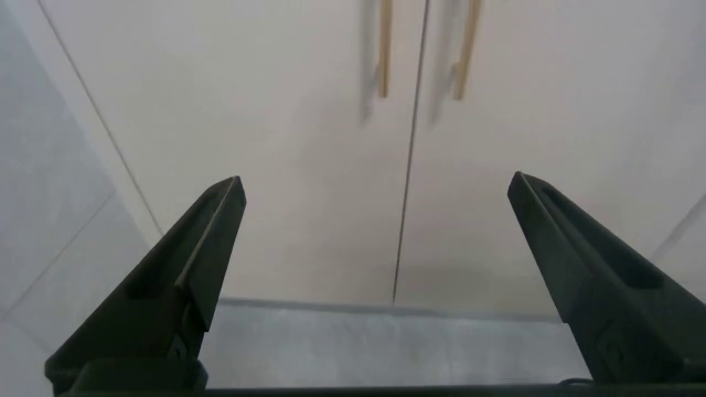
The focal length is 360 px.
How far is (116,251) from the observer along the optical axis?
1.865 feet

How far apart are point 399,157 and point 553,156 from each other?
0.195 metres

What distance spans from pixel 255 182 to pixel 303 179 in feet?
0.239

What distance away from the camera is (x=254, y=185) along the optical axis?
0.534m

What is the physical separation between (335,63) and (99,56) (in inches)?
10.77

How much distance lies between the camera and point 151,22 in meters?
0.383

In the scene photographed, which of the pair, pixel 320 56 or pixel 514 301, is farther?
pixel 514 301

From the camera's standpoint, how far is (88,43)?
406 mm

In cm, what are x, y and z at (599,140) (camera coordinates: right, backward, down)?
(30.5, -44.1, -7.7)

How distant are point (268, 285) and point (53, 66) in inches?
18.45

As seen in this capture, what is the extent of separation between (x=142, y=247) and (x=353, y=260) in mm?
373

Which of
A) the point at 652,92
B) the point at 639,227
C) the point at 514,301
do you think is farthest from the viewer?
the point at 514,301

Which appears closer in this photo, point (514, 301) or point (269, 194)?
point (269, 194)

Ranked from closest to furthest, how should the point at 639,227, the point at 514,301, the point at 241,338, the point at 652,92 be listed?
the point at 652,92, the point at 639,227, the point at 514,301, the point at 241,338

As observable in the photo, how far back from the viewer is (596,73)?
0.386 metres

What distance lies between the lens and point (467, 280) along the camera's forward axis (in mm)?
660

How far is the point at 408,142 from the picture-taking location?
18.32 inches

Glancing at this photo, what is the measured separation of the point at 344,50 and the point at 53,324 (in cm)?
50.0

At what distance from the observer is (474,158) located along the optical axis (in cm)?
47.3

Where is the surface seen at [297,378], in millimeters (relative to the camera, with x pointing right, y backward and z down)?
(-112, -756, 368)

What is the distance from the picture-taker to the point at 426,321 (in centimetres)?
83.9

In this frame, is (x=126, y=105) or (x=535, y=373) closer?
(x=126, y=105)

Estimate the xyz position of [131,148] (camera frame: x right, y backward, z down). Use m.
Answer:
(-0.305, -0.502, -0.077)
